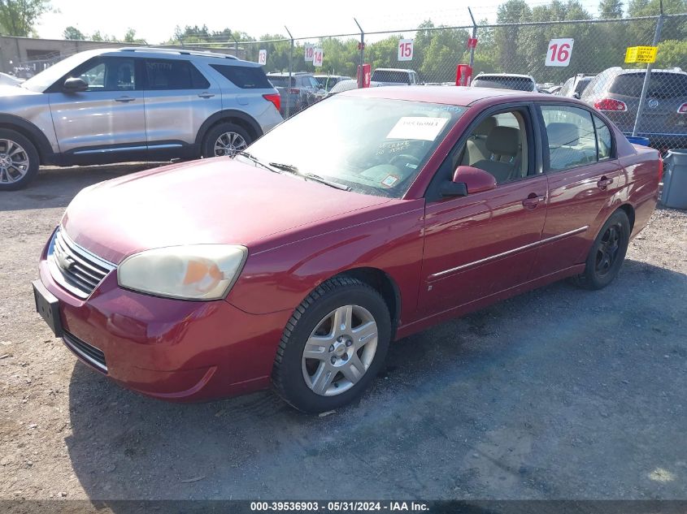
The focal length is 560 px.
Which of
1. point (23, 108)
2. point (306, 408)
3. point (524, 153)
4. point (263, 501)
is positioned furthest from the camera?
point (23, 108)

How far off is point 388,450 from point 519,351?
1.48 m

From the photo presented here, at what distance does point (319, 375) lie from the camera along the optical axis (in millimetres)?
2889

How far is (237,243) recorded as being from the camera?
255 centimetres

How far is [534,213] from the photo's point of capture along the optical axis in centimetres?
381

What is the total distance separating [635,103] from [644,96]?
0.80m

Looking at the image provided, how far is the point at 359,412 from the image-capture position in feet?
10.0

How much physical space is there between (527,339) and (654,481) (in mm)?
1434

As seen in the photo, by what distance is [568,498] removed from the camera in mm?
2512

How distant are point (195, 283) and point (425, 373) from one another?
1.67 metres

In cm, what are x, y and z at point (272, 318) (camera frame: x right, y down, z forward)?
(-33, 29, 259)

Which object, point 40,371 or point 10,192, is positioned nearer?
point 40,371

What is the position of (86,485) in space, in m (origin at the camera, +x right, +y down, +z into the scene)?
(-1.12, 1.00, 2.45)

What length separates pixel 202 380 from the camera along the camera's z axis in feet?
8.27

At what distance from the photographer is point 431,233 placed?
317 centimetres

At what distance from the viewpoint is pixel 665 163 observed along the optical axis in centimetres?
793

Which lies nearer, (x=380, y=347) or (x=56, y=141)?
(x=380, y=347)

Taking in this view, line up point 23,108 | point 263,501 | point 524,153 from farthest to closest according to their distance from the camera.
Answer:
point 23,108
point 524,153
point 263,501

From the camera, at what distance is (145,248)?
257 centimetres

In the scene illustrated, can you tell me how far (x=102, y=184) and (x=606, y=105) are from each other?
863 cm

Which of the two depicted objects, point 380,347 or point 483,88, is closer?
point 380,347

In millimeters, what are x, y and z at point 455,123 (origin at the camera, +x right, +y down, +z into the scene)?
(684, -813, 3424)

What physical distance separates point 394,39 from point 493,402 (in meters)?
50.5
